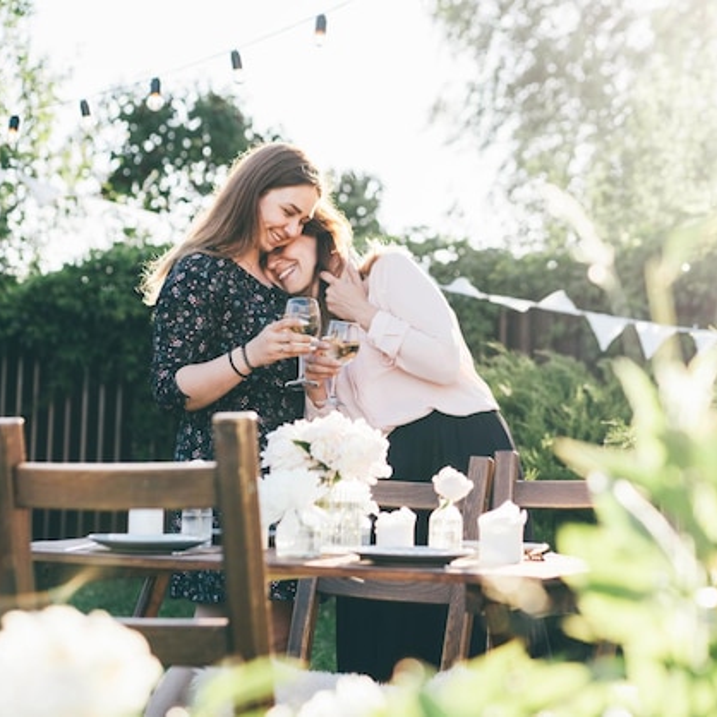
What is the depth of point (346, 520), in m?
2.408
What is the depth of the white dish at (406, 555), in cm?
212.1
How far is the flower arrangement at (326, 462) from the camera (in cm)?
236.5
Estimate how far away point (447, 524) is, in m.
2.373
